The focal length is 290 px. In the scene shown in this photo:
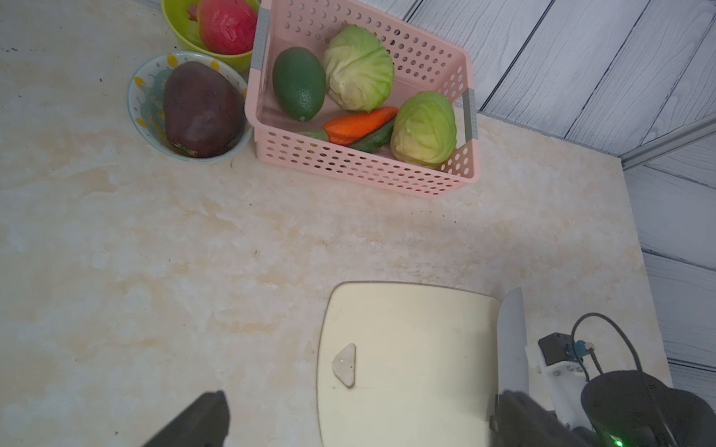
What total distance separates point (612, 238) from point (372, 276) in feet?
1.788

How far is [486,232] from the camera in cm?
48.0

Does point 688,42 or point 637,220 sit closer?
point 688,42

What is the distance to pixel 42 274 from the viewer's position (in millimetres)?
260

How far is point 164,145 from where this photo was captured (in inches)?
11.48

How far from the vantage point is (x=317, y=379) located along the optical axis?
12.86 inches

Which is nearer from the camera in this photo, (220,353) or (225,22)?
(220,353)

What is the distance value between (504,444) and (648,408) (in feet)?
0.675

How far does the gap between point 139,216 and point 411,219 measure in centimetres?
33.4

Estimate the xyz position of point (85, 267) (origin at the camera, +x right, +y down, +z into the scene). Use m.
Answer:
(-0.264, 0.040, 0.273)

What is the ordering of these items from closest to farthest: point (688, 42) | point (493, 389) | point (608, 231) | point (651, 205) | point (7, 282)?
1. point (7, 282)
2. point (493, 389)
3. point (688, 42)
4. point (608, 231)
5. point (651, 205)

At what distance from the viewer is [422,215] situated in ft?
1.441

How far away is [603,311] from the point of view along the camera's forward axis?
0.542 m

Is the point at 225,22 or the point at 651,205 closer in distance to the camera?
the point at 225,22

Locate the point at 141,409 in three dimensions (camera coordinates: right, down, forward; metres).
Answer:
(-0.202, 0.162, 0.263)

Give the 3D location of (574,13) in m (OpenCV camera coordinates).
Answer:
(0.310, -0.283, 0.433)

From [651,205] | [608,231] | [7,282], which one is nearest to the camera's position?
[7,282]

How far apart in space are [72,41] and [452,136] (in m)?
0.463

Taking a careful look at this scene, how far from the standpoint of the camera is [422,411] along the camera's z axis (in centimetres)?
36.4

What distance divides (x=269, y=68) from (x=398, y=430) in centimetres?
46.3

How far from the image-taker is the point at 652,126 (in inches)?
25.25

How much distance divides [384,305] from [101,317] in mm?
300

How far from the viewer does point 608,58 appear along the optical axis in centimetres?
49.8
